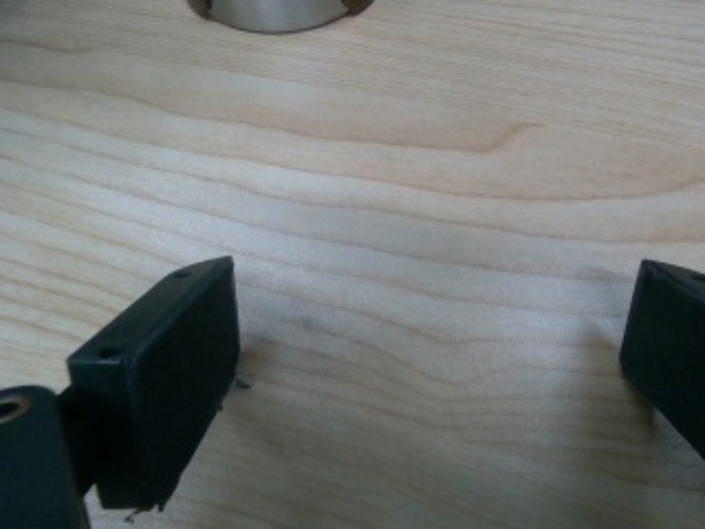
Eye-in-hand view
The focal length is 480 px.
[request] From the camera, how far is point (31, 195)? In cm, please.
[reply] 12.7 cm.
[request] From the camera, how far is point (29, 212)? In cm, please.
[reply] 12.4 cm.
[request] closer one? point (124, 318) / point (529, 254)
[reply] Point (124, 318).
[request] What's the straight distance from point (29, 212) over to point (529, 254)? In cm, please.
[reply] 12.3 cm.
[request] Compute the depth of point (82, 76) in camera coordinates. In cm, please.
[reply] 14.7 cm.
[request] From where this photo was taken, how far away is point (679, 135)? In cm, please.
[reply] 12.2 cm.
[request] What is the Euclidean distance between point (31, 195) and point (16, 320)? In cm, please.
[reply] 3.5 cm.
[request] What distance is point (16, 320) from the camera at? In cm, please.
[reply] 11.1 cm.
